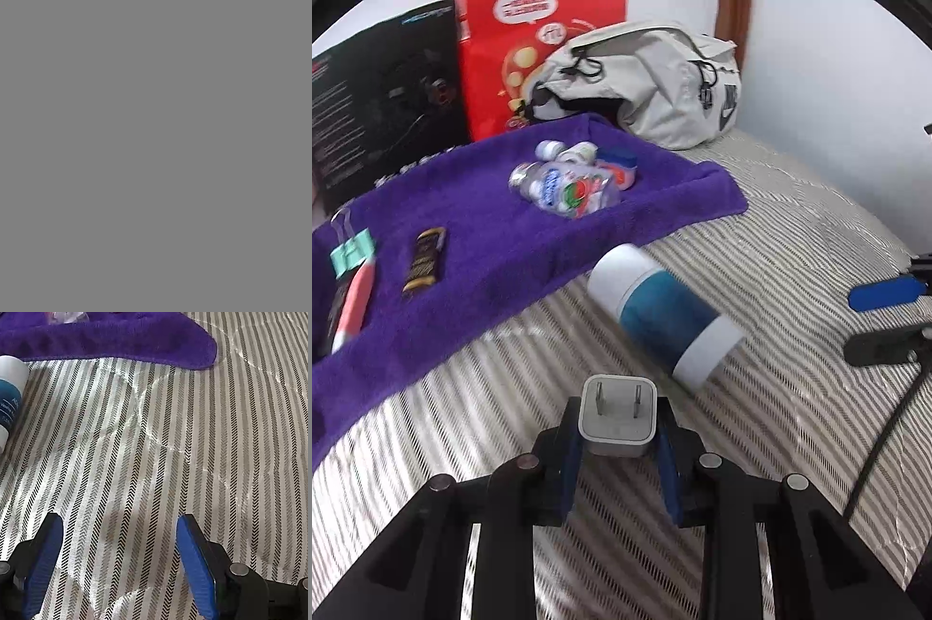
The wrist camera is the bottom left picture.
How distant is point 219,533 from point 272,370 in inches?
5.73

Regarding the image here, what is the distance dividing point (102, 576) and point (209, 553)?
0.249 ft

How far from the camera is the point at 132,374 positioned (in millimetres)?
192

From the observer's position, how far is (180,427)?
0.17 meters

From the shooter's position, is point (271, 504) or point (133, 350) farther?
point (133, 350)

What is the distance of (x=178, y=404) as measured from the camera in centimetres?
18.1

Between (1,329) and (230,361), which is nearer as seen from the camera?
(230,361)

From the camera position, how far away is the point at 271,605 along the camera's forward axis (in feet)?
0.23

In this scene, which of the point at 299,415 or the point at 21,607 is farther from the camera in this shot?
the point at 299,415

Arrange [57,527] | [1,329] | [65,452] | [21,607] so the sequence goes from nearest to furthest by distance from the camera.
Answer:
[21,607] → [57,527] → [65,452] → [1,329]

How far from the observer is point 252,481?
0.521 ft

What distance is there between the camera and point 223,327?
0.703 ft

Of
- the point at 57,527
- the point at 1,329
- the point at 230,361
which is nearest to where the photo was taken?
the point at 57,527

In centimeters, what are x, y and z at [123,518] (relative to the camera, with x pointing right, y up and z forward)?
(-1.8, -3.2, 15.1)

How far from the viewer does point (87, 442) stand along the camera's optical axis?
0.17m

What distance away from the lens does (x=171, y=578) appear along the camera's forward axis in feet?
0.45

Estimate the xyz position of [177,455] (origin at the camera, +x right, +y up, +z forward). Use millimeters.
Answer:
(16, 7, 166)

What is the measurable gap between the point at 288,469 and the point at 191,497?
74mm

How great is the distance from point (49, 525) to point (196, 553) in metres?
0.06

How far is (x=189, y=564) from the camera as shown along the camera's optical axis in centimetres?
9.8

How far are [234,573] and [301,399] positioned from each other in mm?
168

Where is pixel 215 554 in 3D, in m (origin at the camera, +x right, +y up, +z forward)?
(0.024, -0.033, 0.091)

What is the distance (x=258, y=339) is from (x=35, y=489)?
0.760ft
